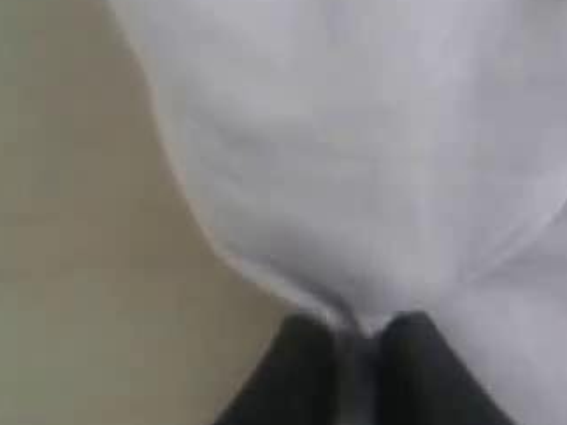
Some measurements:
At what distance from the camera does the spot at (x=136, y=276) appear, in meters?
The spot at (x=136, y=276) sits about 0.124 meters away.

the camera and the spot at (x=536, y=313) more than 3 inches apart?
yes

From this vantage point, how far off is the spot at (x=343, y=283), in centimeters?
Estimated at 13.5 centimeters.

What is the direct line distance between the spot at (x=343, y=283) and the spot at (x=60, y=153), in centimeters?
Somewhere around 4.7 centimeters.

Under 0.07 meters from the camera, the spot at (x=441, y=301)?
no

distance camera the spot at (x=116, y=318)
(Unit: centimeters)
About 12.7 centimeters from the camera.

